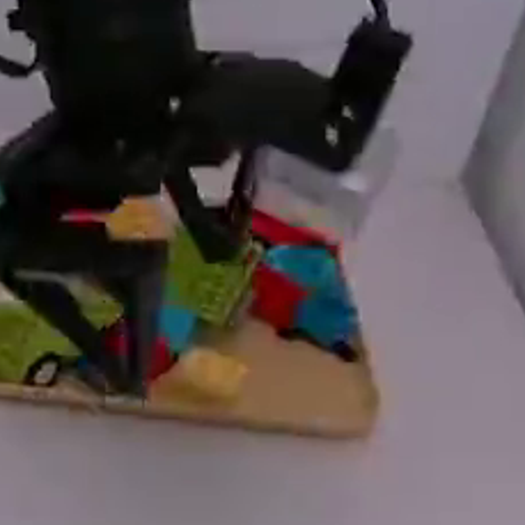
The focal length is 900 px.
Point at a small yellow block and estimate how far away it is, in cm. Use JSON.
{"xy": [212, 374], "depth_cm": 57.6}
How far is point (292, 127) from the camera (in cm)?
30.3
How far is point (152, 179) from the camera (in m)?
0.304
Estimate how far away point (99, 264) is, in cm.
31.0
